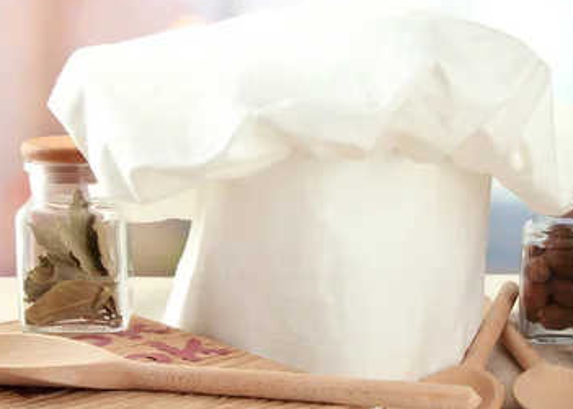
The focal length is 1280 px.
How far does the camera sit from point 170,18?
116cm

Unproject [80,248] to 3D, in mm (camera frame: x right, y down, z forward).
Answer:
(-120, 26, 747)

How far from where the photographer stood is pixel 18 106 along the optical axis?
46.4 inches

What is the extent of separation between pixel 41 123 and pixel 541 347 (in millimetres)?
540

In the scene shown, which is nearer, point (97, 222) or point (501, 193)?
point (97, 222)

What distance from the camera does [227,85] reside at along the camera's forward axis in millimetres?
636

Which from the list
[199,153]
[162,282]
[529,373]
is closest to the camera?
[199,153]

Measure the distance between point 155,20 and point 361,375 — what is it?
547mm

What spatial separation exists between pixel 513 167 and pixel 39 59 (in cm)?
59

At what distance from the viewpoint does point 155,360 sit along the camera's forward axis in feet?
2.27

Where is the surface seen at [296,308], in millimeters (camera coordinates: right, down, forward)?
(5, 57, 698)

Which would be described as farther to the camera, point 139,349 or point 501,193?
point 501,193

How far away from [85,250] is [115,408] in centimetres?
16

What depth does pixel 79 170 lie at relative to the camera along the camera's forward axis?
0.76m

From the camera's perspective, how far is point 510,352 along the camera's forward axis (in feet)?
2.74

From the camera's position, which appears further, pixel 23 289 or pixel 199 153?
pixel 23 289

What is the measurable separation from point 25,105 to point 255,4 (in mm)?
231

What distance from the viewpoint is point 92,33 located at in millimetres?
1157

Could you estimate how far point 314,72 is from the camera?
0.62 m

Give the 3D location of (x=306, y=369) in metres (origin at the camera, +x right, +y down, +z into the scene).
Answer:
(0.01, 0.09, 0.70)

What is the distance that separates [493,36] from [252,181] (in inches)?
6.0

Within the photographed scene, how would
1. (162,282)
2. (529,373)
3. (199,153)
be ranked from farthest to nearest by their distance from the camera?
(162,282)
(529,373)
(199,153)

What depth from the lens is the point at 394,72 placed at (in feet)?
2.03
